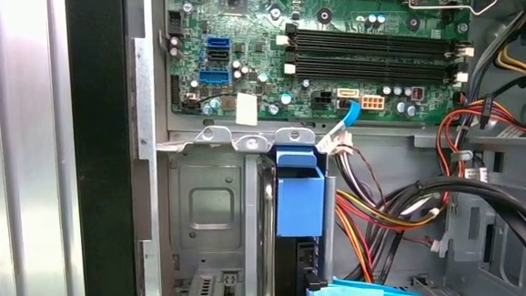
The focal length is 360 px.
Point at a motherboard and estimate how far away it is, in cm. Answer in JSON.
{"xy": [310, 39], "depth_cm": 28.0}
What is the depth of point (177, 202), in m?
0.305
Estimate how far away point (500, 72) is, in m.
0.325
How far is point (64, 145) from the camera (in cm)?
29.0
